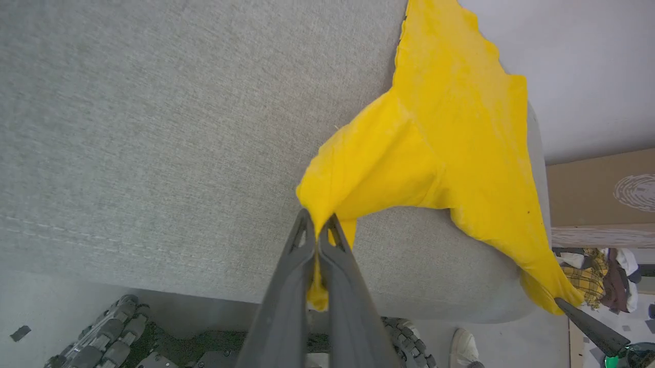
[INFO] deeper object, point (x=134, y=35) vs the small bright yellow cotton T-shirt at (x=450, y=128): small bright yellow cotton T-shirt at (x=450, y=128)
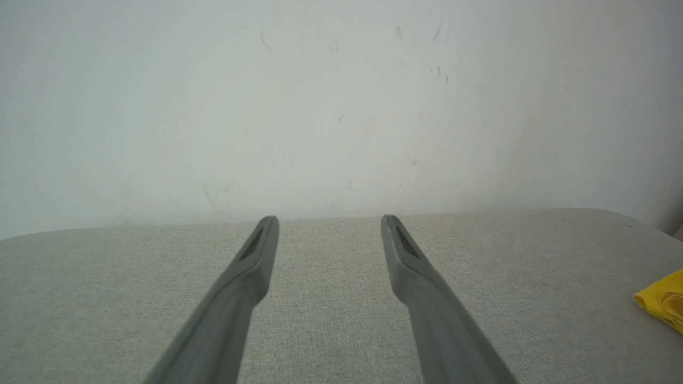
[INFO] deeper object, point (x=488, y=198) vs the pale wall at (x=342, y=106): point (x=488, y=198)
